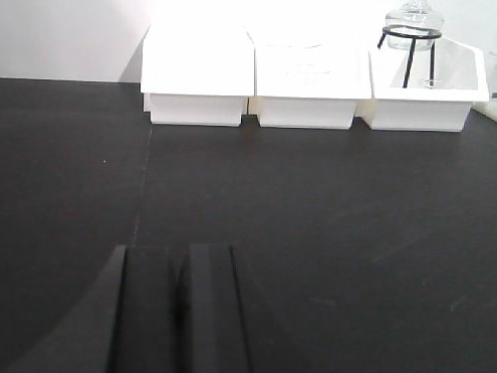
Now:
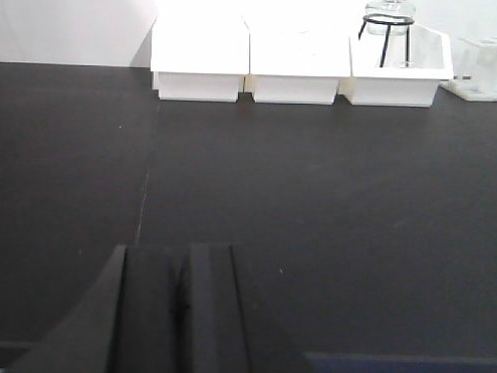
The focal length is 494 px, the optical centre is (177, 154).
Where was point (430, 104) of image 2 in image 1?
[460, 128]
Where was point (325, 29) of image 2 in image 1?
[341, 43]
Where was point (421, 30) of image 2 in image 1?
[448, 44]
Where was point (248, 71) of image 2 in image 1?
[253, 92]
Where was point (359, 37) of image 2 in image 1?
[378, 51]
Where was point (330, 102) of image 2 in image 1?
[347, 126]
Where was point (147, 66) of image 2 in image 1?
[137, 83]
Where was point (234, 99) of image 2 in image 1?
[237, 123]
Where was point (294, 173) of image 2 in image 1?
[315, 225]
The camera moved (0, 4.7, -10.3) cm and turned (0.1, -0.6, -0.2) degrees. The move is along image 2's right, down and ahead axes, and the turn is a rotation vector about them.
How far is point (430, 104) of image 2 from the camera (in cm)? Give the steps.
In image 1: (460, 128)
Lens distortion: small
Without the rotation = (460, 128) rotated by (-0.1, 0.6, 0.2) degrees = (467, 130)
Disparity in x = 467 − 430 = 37 px
Pixels from centre = 467 − 177 = 290 px
Depth = (focal length × move right − pixels from centre × move ahead) ÷ disparity = (494 × 0 − 290 × (-10.3)) ÷ 37 = (0 − (-2987)) ÷ 37 = 2987 ÷ 37 = 80.7 cm
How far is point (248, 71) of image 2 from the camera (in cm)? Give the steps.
In image 1: (253, 92)
Lens distortion: small
Without the rotation = (253, 92) rotated by (-0.1, 0.6, 0.2) degrees = (259, 93)
Disparity in y = 93 − 71 = 22 px
Pixels from centre = 93 − 154 = -61 px
Depth = (focal length × move down − pixels from centre × move ahead) ÷ disparity = (494 × 4.7 − (-61) × (-10.3)) ÷ 22 = (2321.8 − 628.3) ÷ 22 = 1693.5 ÷ 22 = 77.0 cm
